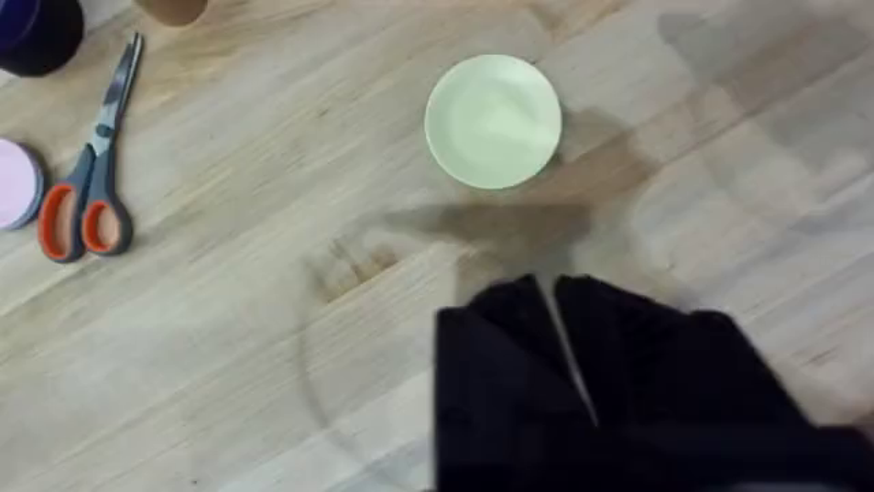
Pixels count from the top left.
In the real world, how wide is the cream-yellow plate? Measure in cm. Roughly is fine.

roughly 11 centimetres

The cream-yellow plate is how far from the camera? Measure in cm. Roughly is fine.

roughly 42 centimetres

